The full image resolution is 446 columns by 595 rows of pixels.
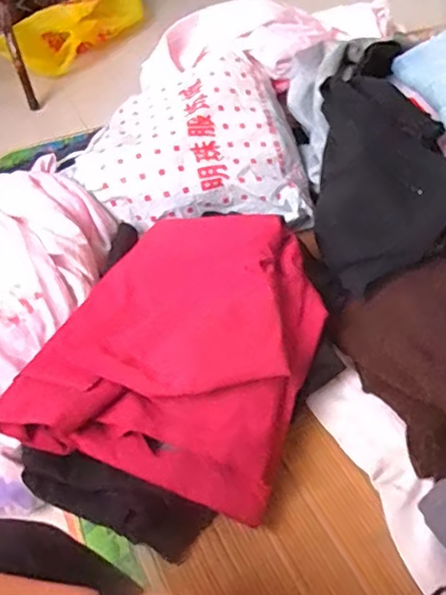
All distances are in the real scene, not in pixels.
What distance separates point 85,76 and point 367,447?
100.6cm

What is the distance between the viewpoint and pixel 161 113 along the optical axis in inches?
33.07

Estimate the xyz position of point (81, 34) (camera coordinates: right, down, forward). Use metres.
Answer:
(-0.289, -0.539, 1.217)

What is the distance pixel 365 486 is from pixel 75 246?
0.432 metres

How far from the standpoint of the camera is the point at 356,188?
717 millimetres

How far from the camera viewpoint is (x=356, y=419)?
649mm

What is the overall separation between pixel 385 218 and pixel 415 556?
36.5cm

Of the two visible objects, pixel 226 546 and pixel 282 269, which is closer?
pixel 226 546

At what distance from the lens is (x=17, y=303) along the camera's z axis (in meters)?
0.692

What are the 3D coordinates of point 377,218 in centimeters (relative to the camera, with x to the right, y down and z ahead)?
(18.5, -9.5, 71.2)

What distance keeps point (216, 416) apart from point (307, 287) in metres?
0.187

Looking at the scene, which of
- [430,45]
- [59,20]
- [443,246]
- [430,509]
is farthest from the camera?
[59,20]

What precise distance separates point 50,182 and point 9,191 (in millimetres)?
52

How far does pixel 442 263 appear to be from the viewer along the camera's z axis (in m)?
0.689

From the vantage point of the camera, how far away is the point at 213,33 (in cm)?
97.0

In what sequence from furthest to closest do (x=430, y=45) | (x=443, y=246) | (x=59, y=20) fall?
(x=59, y=20) > (x=430, y=45) > (x=443, y=246)

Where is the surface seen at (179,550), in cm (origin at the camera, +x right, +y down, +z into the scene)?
(-4.1, 24.1, 59.1)

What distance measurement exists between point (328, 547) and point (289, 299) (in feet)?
0.836

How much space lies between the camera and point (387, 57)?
84.7 cm

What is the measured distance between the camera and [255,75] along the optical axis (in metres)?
0.884

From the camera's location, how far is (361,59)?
0.838 meters

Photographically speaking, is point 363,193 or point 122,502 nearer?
point 122,502

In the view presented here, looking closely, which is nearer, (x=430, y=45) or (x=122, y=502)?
(x=122, y=502)
